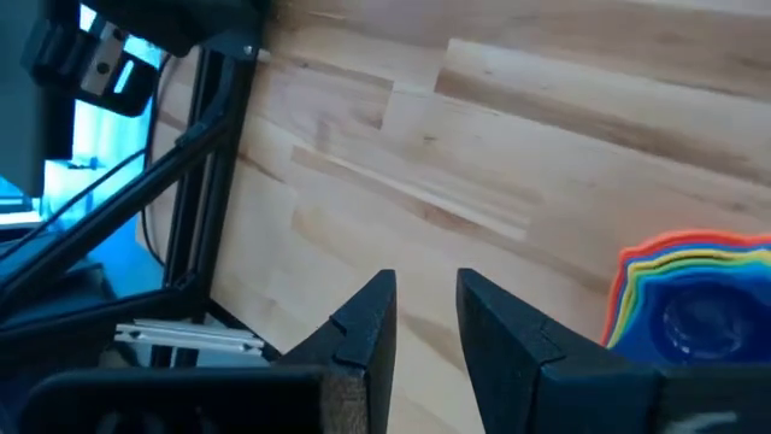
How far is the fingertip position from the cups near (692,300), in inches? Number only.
6.5

